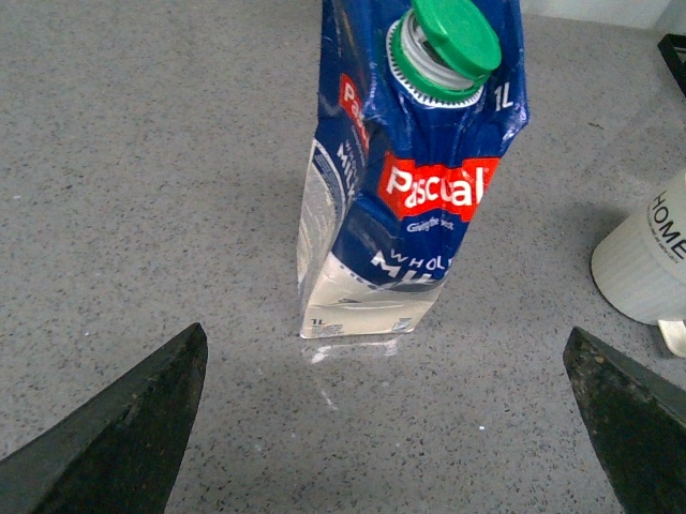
What's the remaining forward stroke to the cup in cm? Tell me briefly. 16.1 centimetres along the approach axis.
Relative to the gripper, how far over to the left or right is the cup in cm? Tell me briefly. For the cup: 18.4 centimetres to the right.
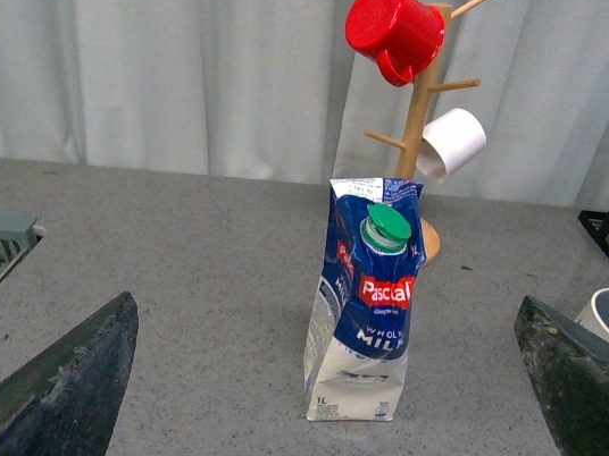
What's the remaining forward stroke to the red mug in cm? Tell me briefly. 35.4 centimetres along the approach axis.
Relative to the gripper, how far over to the left or right is the red mug in cm? Tell me briefly. For the red mug: 8.8 centimetres to the right.
